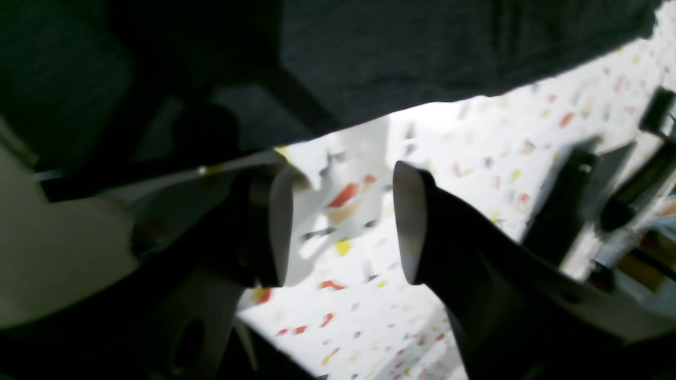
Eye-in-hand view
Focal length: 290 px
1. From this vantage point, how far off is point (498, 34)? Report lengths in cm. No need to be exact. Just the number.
12
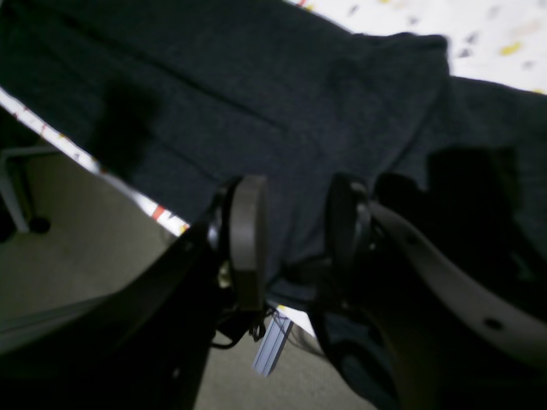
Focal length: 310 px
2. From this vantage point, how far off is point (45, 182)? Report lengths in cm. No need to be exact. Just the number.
144
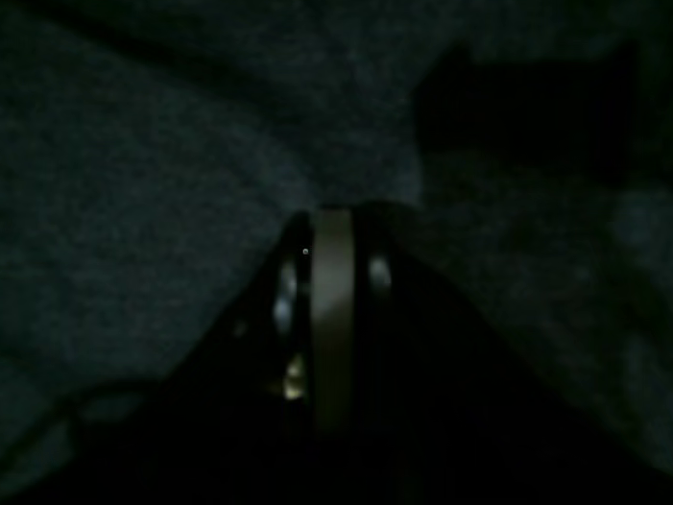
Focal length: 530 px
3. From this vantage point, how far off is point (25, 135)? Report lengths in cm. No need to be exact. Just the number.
13
